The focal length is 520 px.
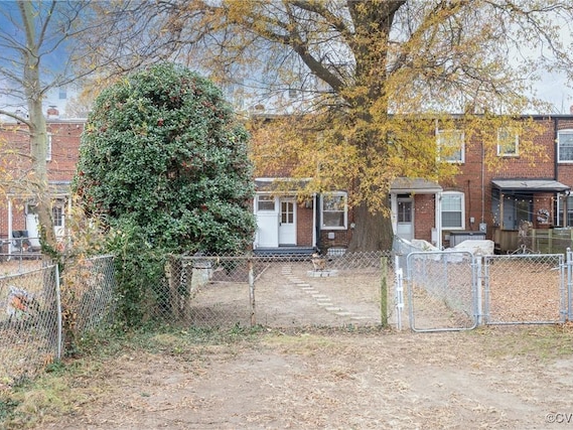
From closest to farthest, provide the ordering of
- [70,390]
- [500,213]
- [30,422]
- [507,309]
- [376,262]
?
[30,422] < [70,390] < [507,309] < [376,262] < [500,213]

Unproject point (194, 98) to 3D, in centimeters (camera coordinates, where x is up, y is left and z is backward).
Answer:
(185, 145, -816)

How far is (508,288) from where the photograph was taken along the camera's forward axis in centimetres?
1256

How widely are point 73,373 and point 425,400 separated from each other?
3660mm

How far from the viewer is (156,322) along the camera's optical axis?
7775mm

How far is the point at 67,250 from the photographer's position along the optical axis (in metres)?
6.08

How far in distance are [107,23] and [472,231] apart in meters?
16.4

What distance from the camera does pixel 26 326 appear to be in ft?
18.6

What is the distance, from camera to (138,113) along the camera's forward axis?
7814mm

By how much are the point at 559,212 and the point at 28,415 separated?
2266 centimetres

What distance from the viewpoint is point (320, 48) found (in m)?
16.5

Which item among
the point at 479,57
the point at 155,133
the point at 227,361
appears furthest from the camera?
the point at 479,57

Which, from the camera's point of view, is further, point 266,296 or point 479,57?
point 479,57

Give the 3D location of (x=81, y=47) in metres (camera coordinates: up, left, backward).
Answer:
(3.29, 4.04, -10.15)

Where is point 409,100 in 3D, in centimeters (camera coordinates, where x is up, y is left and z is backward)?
(315, -337, -1415)

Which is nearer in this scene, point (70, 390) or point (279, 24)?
point (70, 390)

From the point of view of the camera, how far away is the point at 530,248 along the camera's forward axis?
18978 millimetres

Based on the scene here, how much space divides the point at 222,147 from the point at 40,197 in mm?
2977

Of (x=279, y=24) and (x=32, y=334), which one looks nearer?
(x=32, y=334)

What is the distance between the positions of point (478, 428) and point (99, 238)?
5.14 metres

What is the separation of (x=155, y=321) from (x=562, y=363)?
551 centimetres

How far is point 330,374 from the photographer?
5.70m

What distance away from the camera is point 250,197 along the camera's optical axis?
8679 mm
